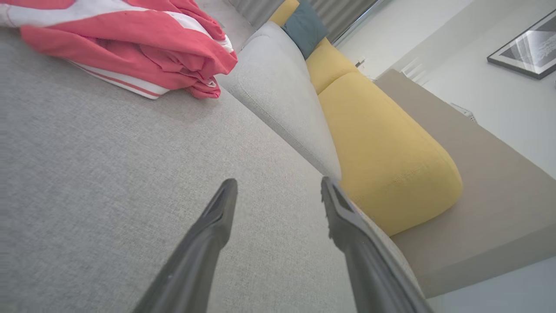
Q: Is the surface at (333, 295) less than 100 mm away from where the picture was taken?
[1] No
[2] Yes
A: [1]
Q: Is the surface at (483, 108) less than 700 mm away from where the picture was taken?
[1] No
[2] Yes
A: [1]
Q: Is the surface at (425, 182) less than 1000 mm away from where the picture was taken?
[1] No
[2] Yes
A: [2]
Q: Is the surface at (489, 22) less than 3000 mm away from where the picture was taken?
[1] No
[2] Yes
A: [2]
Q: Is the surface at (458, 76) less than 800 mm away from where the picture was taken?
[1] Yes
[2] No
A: [2]
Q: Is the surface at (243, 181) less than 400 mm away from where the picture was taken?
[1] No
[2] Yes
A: [2]
